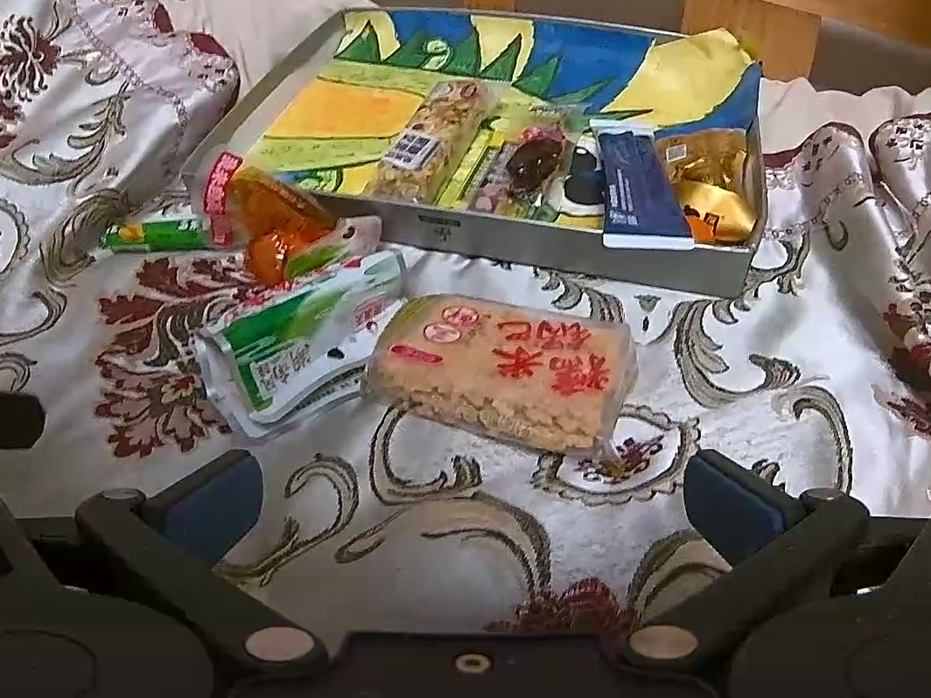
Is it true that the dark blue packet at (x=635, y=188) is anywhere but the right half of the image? no
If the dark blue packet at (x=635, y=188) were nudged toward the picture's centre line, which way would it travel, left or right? left
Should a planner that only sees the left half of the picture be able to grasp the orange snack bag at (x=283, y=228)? yes
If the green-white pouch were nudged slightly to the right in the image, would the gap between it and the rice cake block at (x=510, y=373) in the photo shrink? yes
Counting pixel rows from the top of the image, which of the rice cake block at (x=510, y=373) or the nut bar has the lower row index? the nut bar
